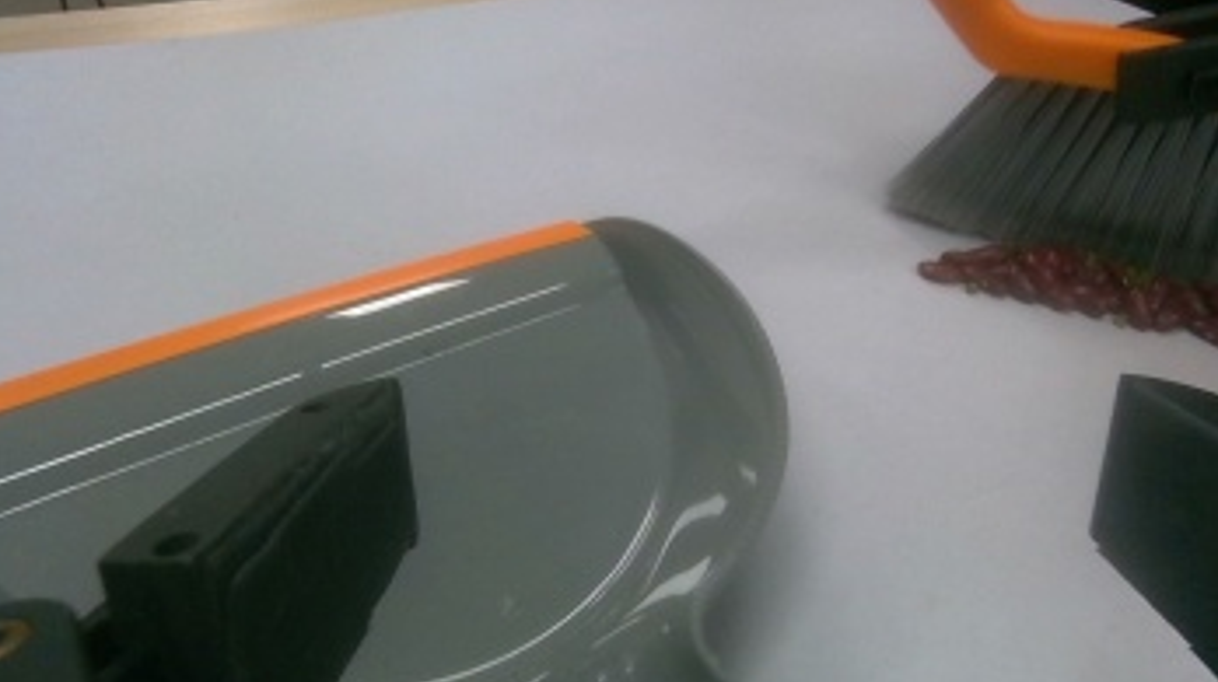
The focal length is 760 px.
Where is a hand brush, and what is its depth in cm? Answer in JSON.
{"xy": [1041, 173], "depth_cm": 30.8}
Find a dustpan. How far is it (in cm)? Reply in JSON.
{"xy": [568, 344], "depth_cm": 21.5}
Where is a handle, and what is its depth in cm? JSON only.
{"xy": [1027, 47], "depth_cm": 24.7}
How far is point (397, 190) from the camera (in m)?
0.264
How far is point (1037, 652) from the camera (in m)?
0.168
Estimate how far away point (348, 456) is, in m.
0.075
